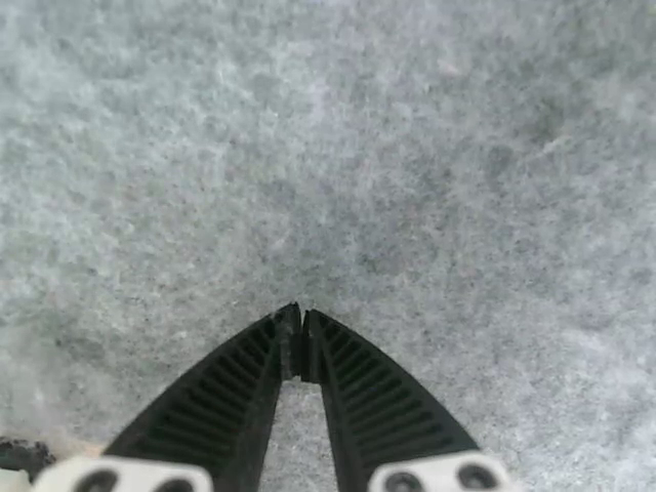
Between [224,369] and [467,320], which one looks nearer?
[224,369]

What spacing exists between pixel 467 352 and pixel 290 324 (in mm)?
54

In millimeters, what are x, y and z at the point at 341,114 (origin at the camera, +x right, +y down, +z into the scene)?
(4, -30, 111)

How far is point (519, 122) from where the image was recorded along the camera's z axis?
114 millimetres

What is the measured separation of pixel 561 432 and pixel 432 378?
1.90 inches

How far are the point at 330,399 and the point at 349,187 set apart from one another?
5.1 cm

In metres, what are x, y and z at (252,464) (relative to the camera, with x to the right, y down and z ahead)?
(-0.014, 0.043, 0.091)

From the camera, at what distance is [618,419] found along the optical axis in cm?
14.8

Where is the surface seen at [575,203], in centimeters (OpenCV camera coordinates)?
(6.6, -1.0, 12.3)

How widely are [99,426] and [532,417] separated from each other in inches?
5.25

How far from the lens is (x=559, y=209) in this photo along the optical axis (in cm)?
12.3

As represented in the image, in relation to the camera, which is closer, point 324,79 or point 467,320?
point 324,79

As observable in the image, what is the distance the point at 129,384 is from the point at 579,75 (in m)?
0.146

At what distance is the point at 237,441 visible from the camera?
0.085 meters

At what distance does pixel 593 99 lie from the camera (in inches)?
4.46

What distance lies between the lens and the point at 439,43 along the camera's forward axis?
10.6 centimetres

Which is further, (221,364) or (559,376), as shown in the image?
(559,376)

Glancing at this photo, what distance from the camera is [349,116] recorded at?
11.2 cm

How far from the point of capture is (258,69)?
0.107m

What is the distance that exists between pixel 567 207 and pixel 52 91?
0.420ft

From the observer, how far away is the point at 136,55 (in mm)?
103
